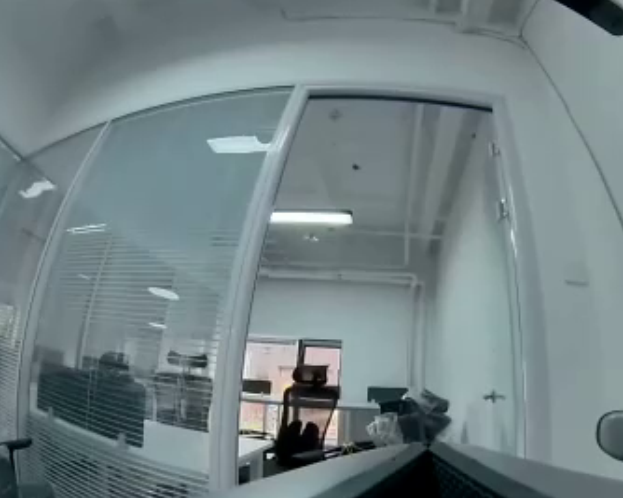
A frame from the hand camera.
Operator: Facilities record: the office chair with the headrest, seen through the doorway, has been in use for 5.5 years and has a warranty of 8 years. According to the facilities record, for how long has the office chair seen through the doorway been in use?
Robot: 5.5 years.
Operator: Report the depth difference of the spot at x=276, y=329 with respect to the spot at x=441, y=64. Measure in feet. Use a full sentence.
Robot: The additional distance from the camera to the spot at x=276, y=329, beyond the spot at x=441, y=64, is 12.4 ft.
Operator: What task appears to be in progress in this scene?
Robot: No clear task is visible.
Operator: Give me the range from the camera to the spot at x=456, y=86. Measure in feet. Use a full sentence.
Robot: The spot at x=456, y=86 has a depth from the camera of 4.1 ft.
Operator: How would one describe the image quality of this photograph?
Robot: Slightly blurry, with wide-angle distortion.
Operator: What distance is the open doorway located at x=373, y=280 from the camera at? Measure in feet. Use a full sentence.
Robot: The estimated depth of the open doorway located at x=373, y=280 from the camera is 15.8 ft.
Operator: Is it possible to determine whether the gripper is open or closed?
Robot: No, the gripper's fingers cannot be clearly seen, so its state cannot be determined.
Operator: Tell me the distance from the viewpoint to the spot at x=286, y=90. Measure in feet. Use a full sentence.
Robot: From the lens, the spot at x=286, y=90 is about 4.8 ft away.
